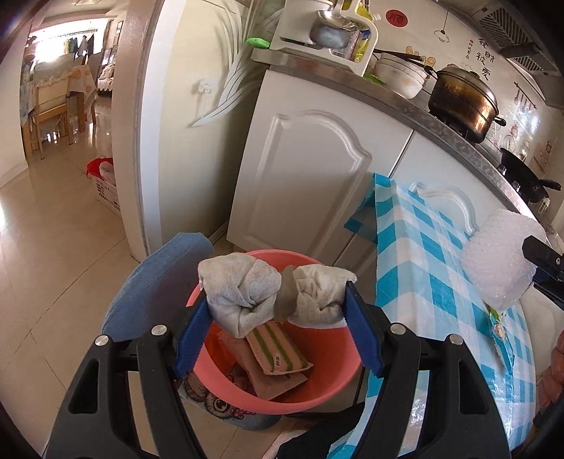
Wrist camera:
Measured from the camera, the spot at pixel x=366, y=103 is forty-two centimetres away.
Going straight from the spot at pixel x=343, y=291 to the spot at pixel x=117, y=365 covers eleven centimetres.
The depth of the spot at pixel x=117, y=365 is five centimetres.
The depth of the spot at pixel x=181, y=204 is fifty-nine centimetres.
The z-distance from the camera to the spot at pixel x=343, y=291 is eleven centimetres.
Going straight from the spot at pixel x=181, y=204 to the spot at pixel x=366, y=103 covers fifty-seven centimetres.
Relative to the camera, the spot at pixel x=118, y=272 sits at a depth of sixty-nine centimetres.
